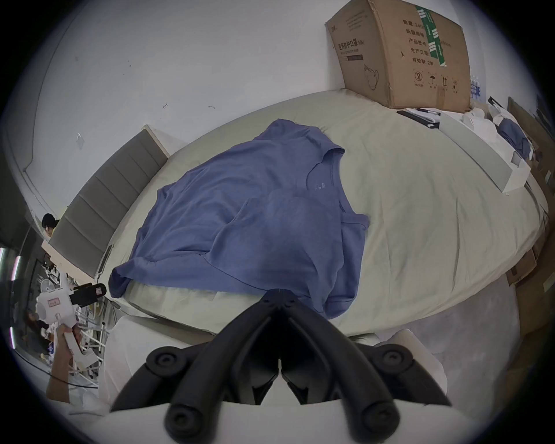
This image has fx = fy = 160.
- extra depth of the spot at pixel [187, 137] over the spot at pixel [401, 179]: 863 mm
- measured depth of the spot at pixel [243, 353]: 51 mm
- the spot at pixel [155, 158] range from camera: 1026 mm
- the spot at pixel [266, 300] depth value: 92 mm
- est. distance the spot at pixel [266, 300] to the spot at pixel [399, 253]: 176 mm
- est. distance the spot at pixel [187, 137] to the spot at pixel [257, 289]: 1373 mm
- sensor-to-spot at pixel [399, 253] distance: 167 mm
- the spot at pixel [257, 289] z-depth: 200 mm
